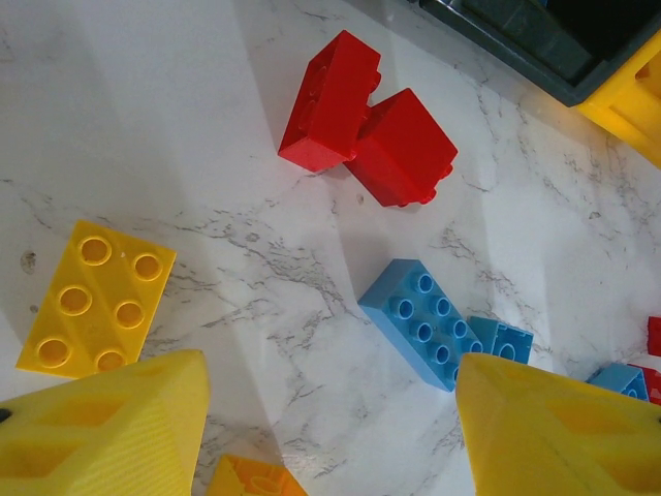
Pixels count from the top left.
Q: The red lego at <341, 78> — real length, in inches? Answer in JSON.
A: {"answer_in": 2.2}
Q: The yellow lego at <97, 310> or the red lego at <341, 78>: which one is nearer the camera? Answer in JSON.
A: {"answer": "yellow lego"}
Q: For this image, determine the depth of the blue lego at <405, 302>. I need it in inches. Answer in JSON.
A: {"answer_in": 7.2}
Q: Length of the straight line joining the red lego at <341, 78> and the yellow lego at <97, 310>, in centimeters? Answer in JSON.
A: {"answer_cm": 12.0}
